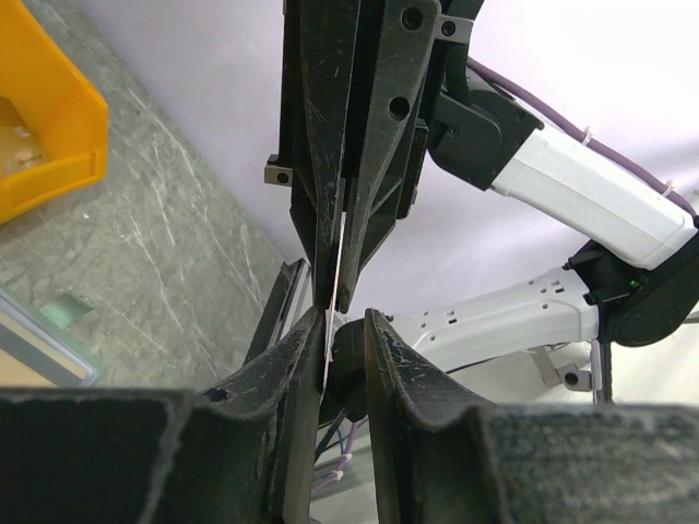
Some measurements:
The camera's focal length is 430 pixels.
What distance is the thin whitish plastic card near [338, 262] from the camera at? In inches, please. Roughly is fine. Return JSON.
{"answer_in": 6}
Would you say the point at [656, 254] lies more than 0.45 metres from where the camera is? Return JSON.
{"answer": false}
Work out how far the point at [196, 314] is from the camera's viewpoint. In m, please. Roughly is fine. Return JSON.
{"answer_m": 0.44}
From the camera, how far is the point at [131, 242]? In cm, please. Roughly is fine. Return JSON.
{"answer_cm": 41}
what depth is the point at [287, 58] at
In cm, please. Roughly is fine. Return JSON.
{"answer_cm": 18}
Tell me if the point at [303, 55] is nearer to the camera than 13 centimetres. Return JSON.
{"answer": false}
